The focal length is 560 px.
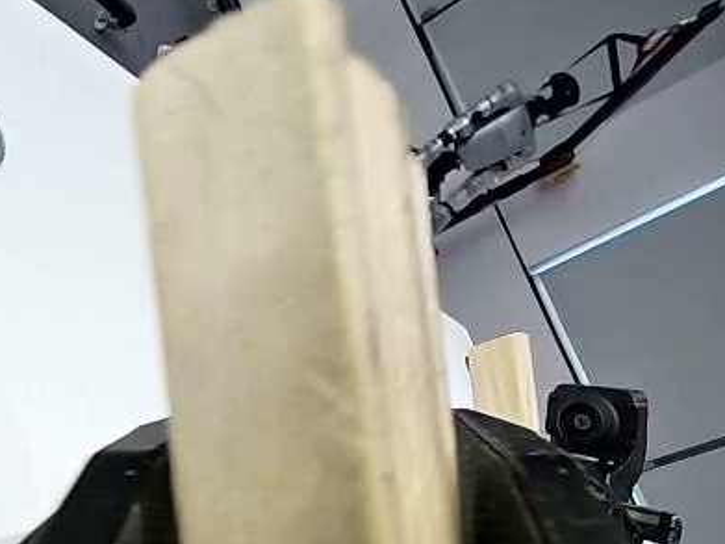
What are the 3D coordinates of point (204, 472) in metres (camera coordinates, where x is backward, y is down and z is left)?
(-0.058, 0.022, 0.017)

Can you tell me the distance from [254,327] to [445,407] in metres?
0.024

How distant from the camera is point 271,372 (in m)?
0.059

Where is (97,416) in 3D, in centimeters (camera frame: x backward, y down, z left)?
(-26.2, 7.0, 12.9)

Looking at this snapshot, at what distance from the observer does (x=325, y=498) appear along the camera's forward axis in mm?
56

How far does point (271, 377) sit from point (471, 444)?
0.090ft

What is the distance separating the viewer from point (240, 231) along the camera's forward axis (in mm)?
68

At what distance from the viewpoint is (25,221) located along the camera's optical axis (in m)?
0.288

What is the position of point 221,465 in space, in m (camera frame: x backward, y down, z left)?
(-0.058, 0.021, 0.015)

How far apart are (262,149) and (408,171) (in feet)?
0.062

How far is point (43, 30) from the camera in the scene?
15.26 inches

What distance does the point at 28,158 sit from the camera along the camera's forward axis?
315 mm

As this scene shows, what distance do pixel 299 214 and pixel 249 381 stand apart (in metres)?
0.020

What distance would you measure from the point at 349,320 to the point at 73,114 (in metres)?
0.374

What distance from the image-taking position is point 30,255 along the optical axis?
0.920ft

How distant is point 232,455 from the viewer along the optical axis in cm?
5.8

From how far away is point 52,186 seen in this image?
32.1 centimetres
